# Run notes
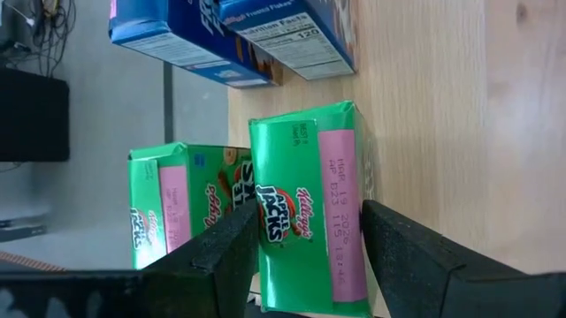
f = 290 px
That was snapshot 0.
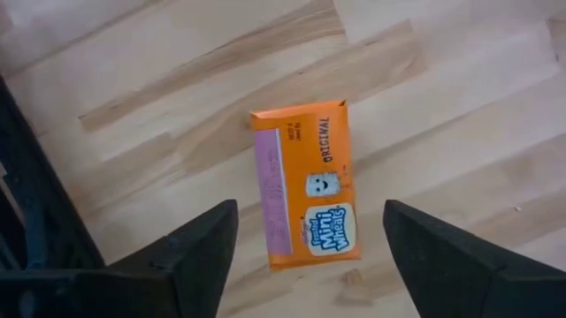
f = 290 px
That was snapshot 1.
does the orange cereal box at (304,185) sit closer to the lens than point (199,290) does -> No
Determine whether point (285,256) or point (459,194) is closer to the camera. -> Point (285,256)
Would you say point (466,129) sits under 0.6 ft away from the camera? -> No
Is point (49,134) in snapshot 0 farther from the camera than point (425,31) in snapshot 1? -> Yes
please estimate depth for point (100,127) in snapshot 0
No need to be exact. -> 6 ft
